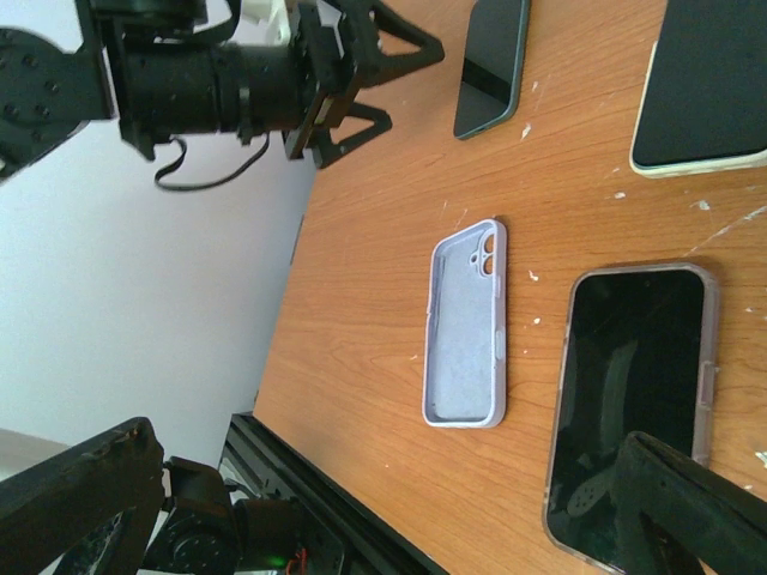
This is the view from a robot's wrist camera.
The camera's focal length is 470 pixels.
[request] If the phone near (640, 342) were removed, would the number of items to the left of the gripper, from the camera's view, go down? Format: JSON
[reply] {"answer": "no"}
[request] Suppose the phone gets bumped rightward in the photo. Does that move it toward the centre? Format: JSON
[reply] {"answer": "no"}
